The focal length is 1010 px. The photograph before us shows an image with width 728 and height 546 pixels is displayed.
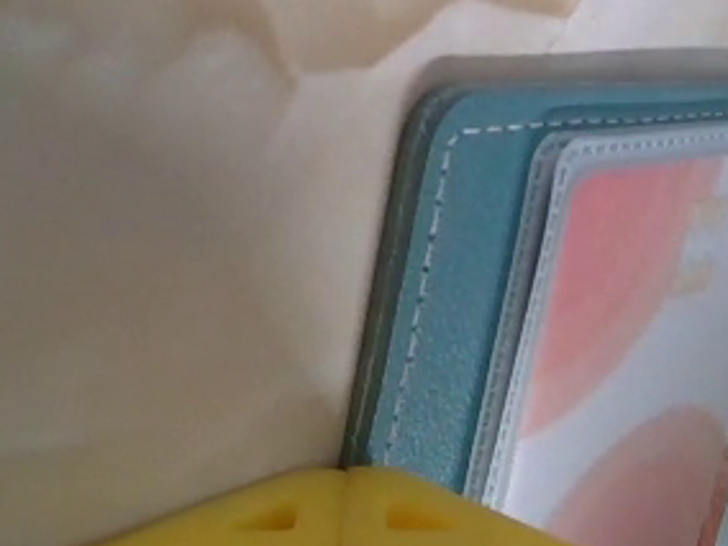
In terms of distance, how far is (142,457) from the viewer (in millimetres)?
78

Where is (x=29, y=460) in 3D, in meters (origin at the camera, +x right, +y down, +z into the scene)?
(-0.023, 0.013, 0.070)

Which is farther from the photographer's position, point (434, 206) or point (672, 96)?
point (672, 96)

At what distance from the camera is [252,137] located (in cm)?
7.3

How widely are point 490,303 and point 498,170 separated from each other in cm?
1.3

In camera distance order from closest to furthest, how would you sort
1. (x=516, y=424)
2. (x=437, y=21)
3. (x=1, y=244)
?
(x=1, y=244) < (x=437, y=21) < (x=516, y=424)

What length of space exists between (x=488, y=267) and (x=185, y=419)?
0.030 meters

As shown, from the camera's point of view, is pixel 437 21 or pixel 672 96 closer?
pixel 437 21

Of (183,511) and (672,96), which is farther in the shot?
(672,96)

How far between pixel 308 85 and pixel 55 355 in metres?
0.027

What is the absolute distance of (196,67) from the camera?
0.220 feet

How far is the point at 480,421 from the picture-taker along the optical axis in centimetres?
9.9

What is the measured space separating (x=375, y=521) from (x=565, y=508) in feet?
0.134

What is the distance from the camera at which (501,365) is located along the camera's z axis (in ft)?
0.320

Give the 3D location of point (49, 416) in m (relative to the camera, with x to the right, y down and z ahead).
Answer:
(-0.021, 0.010, 0.070)

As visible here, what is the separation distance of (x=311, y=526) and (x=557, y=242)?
0.035 meters

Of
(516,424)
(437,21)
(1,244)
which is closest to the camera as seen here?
(1,244)

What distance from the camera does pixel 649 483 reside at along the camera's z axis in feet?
0.420

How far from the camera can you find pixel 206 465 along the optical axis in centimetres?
8.3

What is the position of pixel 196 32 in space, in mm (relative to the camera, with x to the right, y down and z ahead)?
(-11, -16, 66)

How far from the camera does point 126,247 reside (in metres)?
0.069

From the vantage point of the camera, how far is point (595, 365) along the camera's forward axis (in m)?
0.109
